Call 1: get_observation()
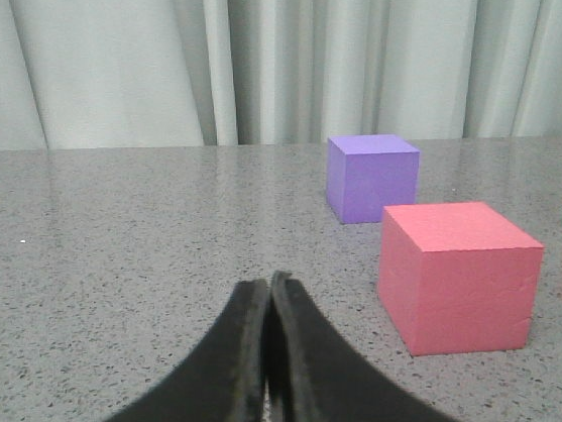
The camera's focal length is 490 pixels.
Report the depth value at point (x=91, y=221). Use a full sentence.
From the viewpoint of this photo, point (x=91, y=221) is 41.5 centimeters away.
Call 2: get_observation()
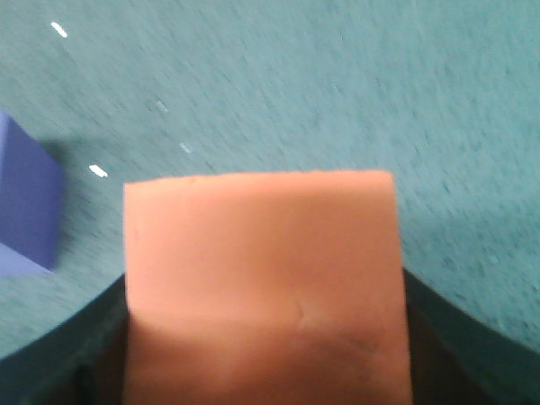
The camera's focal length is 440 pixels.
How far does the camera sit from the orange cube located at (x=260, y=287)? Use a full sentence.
Looking through the camera, the orange cube located at (x=260, y=287) is about 8.8 centimeters away.
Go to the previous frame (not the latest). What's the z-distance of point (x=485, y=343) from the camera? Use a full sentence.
The camera is separated from point (x=485, y=343) by 25.7 centimeters.
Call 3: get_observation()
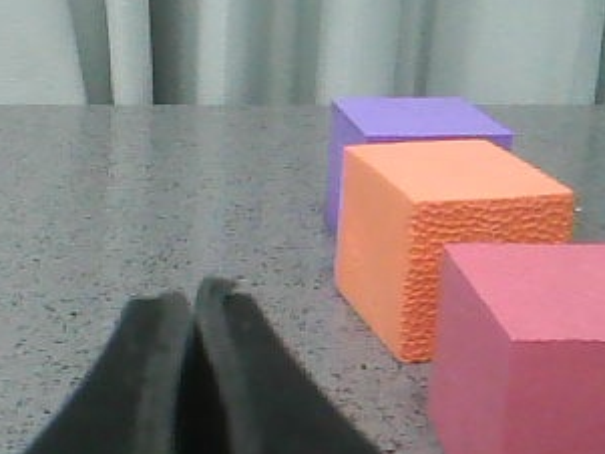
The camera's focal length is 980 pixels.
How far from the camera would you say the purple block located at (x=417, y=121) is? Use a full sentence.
The camera's distance to the purple block located at (x=417, y=121) comes out to 42.6 centimeters.
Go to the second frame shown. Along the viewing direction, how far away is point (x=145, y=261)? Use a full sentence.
The camera sees point (x=145, y=261) at a depth of 8.9 centimeters.
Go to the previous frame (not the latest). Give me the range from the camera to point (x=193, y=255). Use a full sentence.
The scene depth at point (x=193, y=255) is 8.9 centimeters.
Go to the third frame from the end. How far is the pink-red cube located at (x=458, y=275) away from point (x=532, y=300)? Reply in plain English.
Straight-line distance, the pink-red cube located at (x=458, y=275) to point (x=532, y=300): 4.2 centimeters.
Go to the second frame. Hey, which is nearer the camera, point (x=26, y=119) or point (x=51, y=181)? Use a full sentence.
Between point (x=26, y=119) and point (x=51, y=181), the one closer to the camera is point (x=51, y=181).
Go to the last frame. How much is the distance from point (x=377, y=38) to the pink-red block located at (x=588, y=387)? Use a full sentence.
The straight-line distance between point (x=377, y=38) and the pink-red block located at (x=588, y=387) is 45.3 centimeters.
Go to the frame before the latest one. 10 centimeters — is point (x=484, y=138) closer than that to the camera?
No
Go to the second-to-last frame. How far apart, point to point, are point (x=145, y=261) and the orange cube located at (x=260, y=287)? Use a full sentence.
The straight-line distance between point (x=145, y=261) and the orange cube located at (x=260, y=287) is 2.4 centimeters.
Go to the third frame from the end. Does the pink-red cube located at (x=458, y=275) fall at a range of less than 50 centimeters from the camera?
Yes
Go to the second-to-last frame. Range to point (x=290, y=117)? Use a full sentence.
The distance from the camera to point (x=290, y=117) is 26.9 centimeters.
